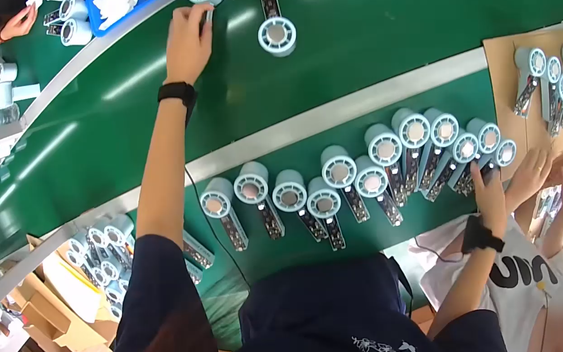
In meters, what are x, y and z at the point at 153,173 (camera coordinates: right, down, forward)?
(-0.172, -0.002, 0.347)

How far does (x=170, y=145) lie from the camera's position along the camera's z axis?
1.206 feet

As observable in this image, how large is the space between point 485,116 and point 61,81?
3.077 ft

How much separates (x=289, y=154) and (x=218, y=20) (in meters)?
0.308

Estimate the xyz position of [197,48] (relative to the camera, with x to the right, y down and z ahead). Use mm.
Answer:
(-129, -195, 381)

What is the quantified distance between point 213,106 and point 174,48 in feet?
0.571

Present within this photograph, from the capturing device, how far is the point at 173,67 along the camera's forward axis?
381 millimetres

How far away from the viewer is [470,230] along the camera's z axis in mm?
407

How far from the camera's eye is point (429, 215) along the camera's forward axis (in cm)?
51.2

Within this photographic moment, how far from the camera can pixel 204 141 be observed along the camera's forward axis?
0.560m

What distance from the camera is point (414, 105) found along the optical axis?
448 mm

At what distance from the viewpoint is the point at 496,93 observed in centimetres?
42.1

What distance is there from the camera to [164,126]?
36.6cm

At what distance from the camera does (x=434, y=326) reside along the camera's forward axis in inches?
14.50

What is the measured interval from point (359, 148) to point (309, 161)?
0.094 metres

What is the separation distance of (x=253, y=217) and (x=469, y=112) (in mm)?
477

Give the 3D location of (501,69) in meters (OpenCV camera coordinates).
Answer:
(0.451, -0.210, 0.399)
